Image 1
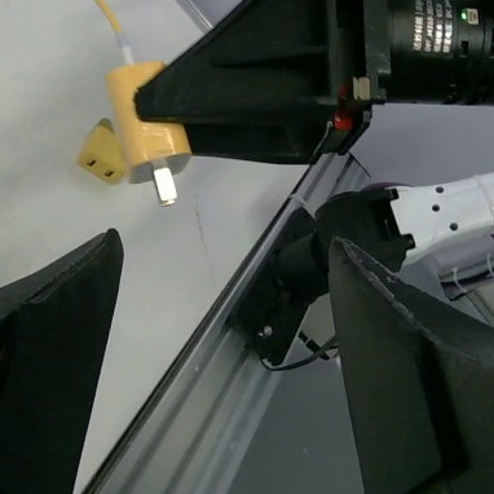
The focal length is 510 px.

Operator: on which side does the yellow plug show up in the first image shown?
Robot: Left
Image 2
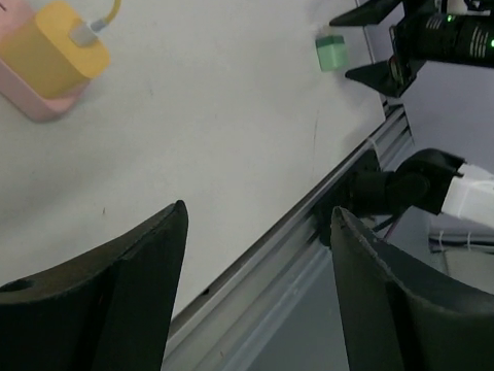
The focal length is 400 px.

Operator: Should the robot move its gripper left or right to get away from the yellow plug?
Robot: Right
